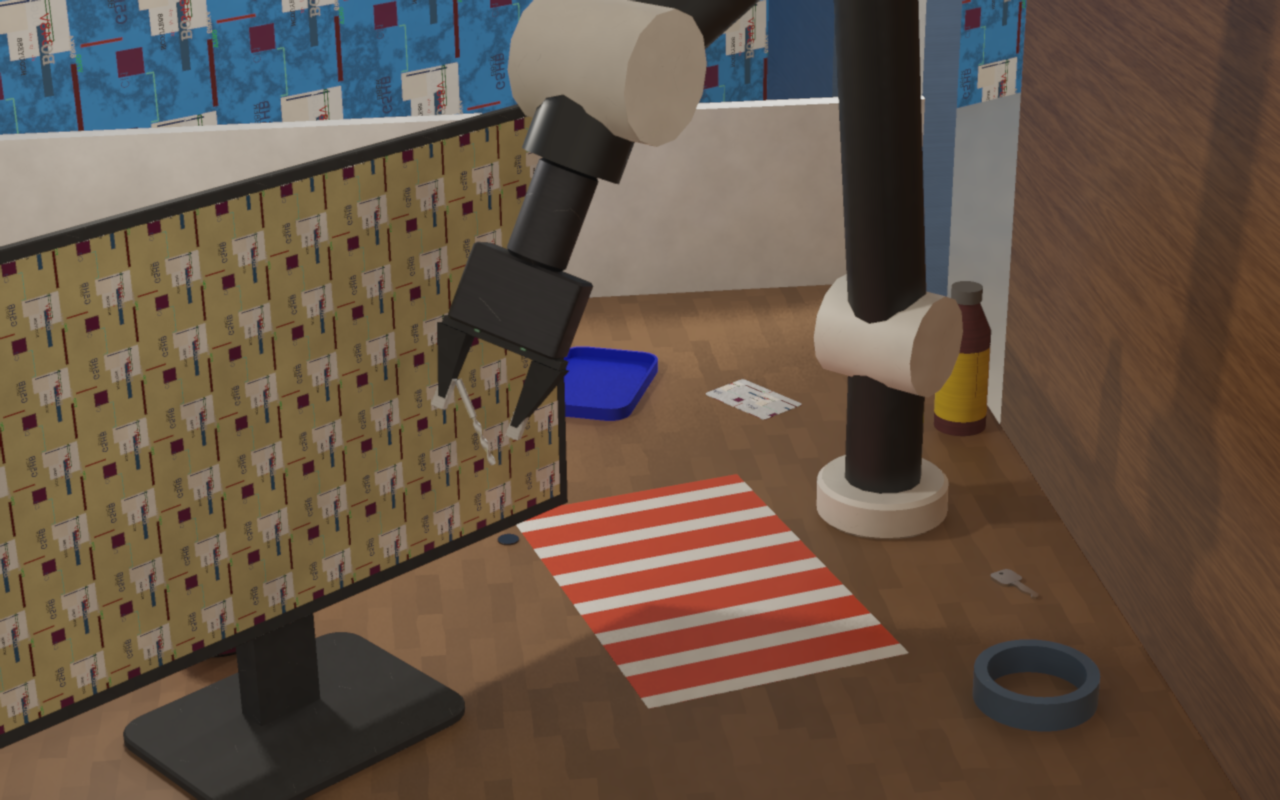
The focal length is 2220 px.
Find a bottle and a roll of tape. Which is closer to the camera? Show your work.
Bottle: pixel (970, 369), depth ≈ 212.2 cm
Roll of tape: pixel (1030, 706), depth ≈ 166.6 cm
Depths: 166.6 < 212.2
Answer: roll of tape
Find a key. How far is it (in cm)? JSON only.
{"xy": [1012, 580], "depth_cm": 188.1}
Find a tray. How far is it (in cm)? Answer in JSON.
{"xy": [606, 382], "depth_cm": 226.9}
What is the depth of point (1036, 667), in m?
1.75
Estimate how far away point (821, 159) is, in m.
2.46
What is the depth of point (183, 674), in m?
1.76
